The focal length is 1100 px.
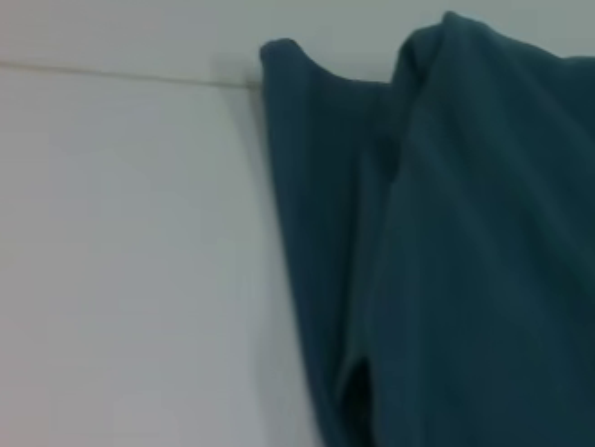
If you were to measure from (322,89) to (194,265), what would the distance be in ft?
0.290

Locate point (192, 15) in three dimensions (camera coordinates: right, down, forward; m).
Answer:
(-0.034, -0.069, 0.363)

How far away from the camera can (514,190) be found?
12.66 inches

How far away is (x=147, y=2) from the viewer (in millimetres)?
362

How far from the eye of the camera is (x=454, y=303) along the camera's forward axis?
28.3 centimetres

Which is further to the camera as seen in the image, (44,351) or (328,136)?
(328,136)

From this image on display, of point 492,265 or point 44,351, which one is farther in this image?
point 492,265

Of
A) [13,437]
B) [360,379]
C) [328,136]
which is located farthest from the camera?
[328,136]

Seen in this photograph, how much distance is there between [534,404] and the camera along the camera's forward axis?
0.259 meters

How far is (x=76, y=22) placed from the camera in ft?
1.133

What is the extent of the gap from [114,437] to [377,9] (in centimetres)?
20.9

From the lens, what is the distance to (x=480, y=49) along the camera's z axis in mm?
323

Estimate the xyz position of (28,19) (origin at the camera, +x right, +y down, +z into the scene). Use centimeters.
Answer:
(-8.1, -6.2, 34.0)

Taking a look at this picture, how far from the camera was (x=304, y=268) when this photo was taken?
0.939ft

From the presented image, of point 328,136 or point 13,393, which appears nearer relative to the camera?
point 13,393

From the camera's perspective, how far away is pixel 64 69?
326mm

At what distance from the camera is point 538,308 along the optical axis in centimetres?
28.7

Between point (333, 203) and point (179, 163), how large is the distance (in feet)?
0.143

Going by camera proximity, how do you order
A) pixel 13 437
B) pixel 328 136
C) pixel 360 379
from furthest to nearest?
pixel 328 136
pixel 360 379
pixel 13 437

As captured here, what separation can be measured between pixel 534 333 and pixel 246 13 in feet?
0.516

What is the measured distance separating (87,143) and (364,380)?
0.102m

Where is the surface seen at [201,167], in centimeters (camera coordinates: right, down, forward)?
(-2.6, -1.6, 30.7)
